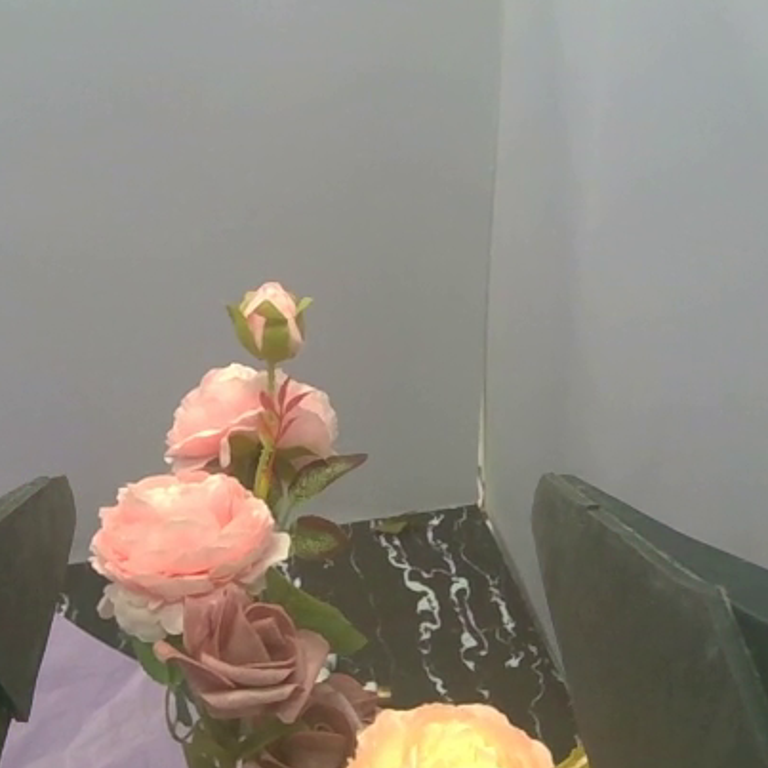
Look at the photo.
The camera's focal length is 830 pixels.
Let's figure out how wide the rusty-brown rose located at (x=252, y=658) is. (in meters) Roughly 0.049 m
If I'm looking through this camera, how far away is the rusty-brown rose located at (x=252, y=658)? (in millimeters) Roughly 262 mm
